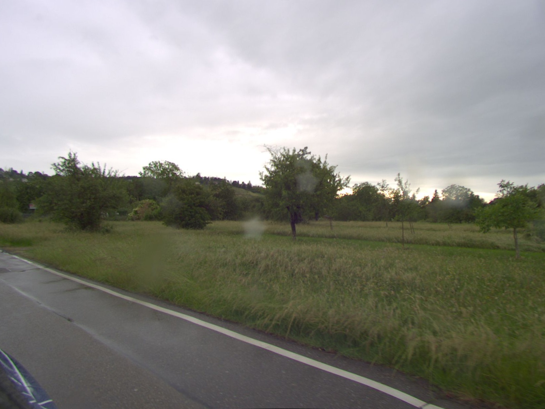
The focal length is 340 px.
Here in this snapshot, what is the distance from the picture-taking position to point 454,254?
15.3 m

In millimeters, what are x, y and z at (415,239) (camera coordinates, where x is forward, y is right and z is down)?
(22341, 9555, 2271)

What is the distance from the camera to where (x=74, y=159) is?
24.1m

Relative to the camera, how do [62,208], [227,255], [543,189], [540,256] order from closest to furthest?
[227,255]
[540,256]
[62,208]
[543,189]

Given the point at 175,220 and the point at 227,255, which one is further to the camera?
the point at 175,220

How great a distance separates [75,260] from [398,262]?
914 cm

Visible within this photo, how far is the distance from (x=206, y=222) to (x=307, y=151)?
1794 cm

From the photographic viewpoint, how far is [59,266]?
34.4 feet

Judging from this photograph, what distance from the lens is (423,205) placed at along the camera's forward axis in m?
17.2

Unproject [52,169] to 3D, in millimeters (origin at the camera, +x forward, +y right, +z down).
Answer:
(23539, -14786, -2314)

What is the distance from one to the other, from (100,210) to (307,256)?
65.9 feet

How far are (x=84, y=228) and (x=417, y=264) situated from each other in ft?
75.4

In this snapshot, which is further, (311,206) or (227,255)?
(311,206)

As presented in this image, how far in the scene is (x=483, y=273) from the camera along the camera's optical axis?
8147 mm

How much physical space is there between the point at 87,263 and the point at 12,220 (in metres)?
35.1

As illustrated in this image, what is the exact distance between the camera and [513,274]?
752cm

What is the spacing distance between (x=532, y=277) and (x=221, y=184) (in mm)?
63234

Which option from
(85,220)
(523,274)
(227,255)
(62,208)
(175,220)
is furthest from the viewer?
(175,220)

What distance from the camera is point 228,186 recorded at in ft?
224

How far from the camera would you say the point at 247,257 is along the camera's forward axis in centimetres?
994

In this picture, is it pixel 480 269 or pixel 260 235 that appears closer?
pixel 480 269

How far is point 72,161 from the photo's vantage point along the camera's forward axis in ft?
78.8

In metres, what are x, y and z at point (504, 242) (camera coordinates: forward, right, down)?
(19.97, 14.06, 2.20)
